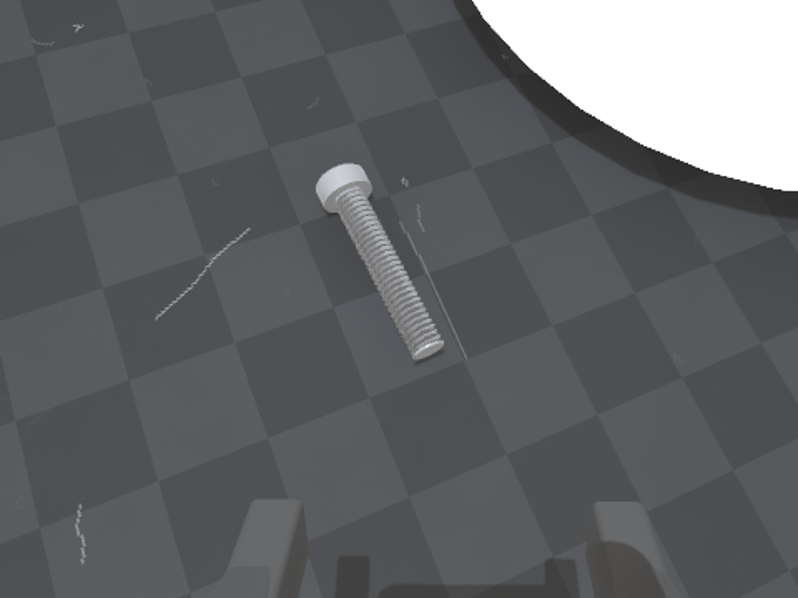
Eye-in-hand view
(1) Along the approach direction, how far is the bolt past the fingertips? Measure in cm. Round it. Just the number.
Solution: 11
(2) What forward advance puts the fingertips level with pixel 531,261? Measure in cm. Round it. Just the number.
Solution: 12
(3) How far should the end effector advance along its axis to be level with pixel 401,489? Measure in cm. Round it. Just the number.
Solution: 7
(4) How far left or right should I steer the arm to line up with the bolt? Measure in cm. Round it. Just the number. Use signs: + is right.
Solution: -2
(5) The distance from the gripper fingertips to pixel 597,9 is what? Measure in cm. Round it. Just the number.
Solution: 21
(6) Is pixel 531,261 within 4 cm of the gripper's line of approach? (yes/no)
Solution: Yes.
